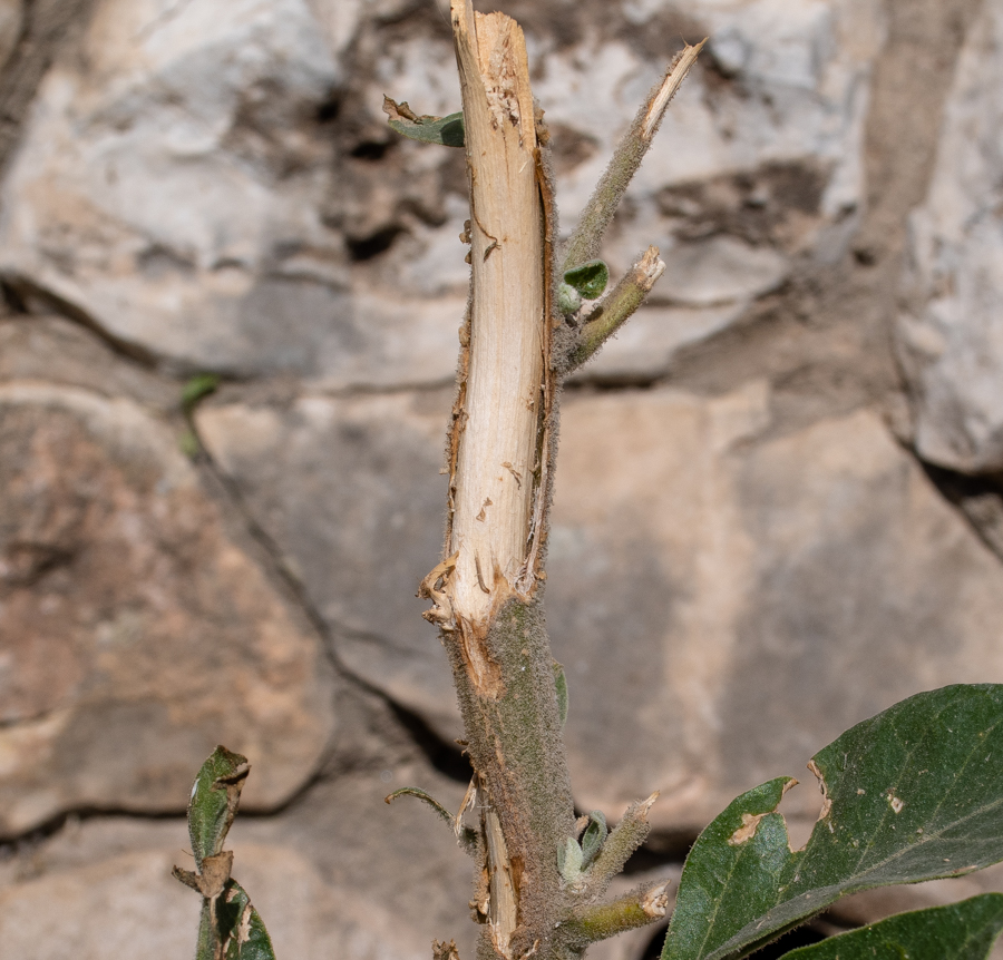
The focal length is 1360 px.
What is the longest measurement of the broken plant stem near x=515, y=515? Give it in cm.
12.1 cm
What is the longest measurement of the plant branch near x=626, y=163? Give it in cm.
3.4 cm
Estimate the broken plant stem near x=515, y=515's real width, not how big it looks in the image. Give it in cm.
1.2 cm
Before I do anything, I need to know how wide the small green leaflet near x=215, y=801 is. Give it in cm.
0.6 cm
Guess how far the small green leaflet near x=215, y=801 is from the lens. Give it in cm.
18.0 cm
